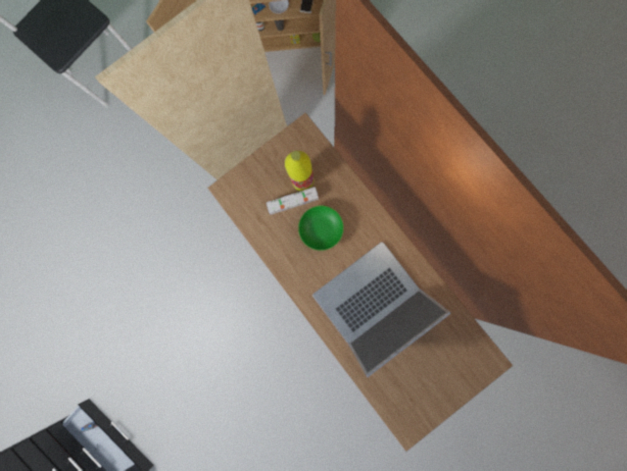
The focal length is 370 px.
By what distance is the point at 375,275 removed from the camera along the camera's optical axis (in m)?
1.423

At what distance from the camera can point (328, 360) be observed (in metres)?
2.303

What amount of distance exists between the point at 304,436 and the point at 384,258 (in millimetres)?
1450

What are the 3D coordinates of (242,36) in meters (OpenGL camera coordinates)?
(-0.256, 0.714, -1.329)

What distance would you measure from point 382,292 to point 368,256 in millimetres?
148

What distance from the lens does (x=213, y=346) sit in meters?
2.349

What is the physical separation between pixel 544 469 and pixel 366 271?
184.9cm

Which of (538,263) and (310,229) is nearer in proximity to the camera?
(538,263)

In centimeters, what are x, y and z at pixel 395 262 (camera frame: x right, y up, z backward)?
(31.6, -10.4, -142.4)

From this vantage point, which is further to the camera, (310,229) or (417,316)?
(310,229)

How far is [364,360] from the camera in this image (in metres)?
1.263

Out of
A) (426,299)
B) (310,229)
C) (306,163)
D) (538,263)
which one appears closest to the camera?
(538,263)

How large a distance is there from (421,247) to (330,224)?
0.804 meters

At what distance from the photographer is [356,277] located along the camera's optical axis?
1.426m

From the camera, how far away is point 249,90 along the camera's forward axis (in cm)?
164.4

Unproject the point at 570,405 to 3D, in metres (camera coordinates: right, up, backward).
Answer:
(1.536, -1.015, -2.203)

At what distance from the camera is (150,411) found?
2325 millimetres

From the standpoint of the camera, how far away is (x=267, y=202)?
145.0 centimetres

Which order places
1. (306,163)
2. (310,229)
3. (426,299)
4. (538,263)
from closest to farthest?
1. (538,263)
2. (306,163)
3. (426,299)
4. (310,229)

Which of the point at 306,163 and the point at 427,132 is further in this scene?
the point at 306,163

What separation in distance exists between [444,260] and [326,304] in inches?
29.50

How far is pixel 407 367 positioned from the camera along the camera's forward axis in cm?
139.1

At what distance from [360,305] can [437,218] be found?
0.489 m
